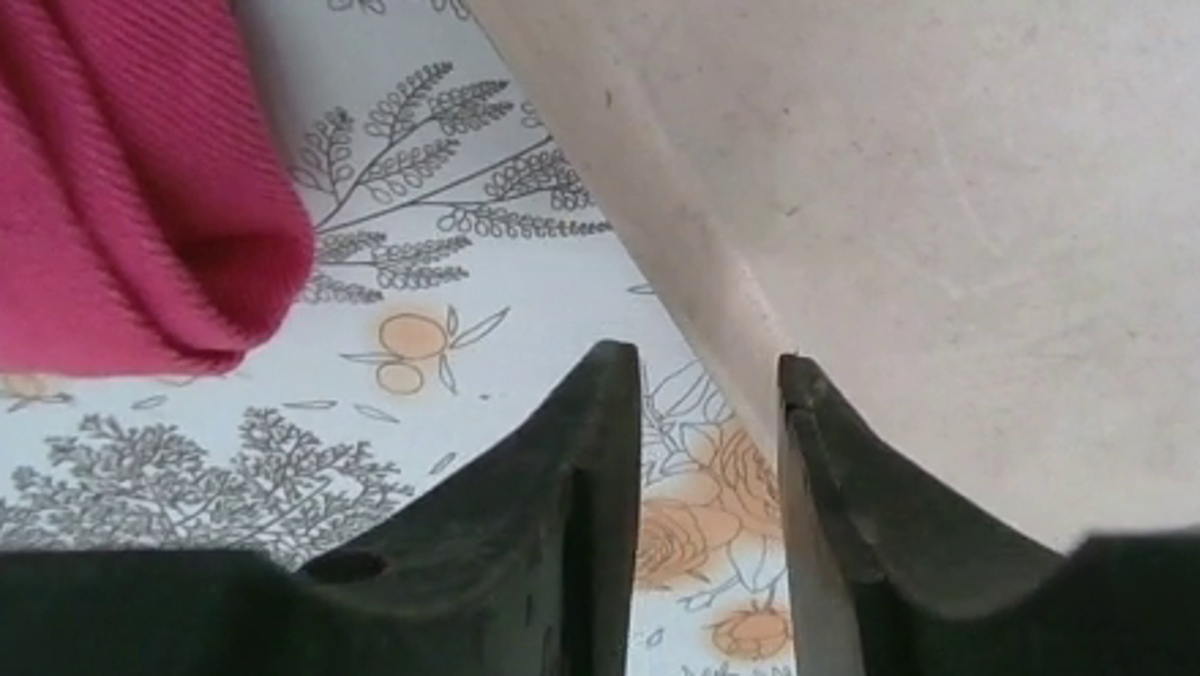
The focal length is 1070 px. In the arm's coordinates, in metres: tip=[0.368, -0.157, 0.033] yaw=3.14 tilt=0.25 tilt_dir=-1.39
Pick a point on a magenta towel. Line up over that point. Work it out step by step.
Magenta towel: pixel (66, 200)
Where the gripper would land: (711, 284)
Offset right in the image: about -0.079 m
Offset up in the image: about 0.031 m
Image right, in the arm's axes = (cos(yaw), sin(yaw)) = (cos(3.14), sin(3.14)) = (-1.000, 0.002)
Image up, in the arm's axes = (-sin(yaw), cos(yaw)) = (-0.002, -1.000)
Move = offset right * image right + offset up * image up = -0.079 * (-1.000, 0.002) + 0.031 * (-0.002, -1.000) = (0.079, -0.031) m
Goal = tip + move = (0.368, -0.157) + (0.079, -0.031) = (0.447, -0.188) m
Distance to move = sqrt(0.079^2 + (-0.031)^2) = 0.085 m
Lined up before moving (within 0.02 m)? 0.085 >= 0.02, so no
